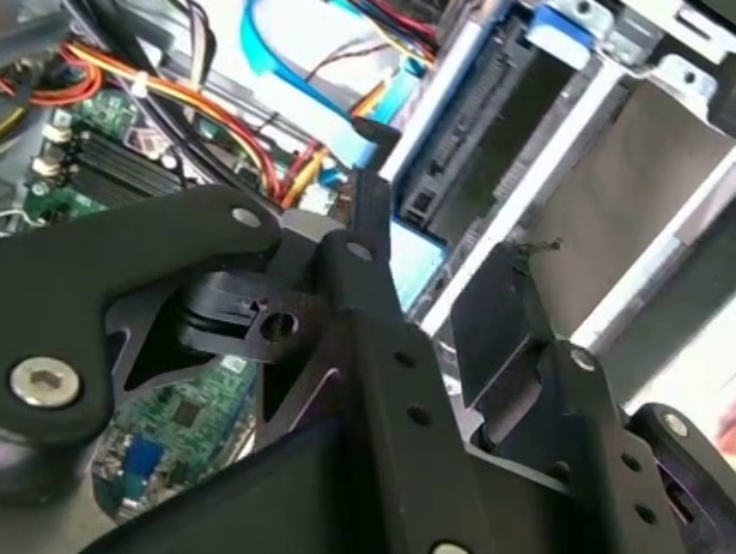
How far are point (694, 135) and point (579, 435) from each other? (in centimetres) 17.6 cm
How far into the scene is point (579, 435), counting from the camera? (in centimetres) 9.7 cm
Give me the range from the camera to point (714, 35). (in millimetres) 167 mm
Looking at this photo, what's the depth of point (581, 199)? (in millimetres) 325 mm
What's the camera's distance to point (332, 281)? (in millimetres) 104 mm
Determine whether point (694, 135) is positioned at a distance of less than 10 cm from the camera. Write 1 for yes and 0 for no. 0
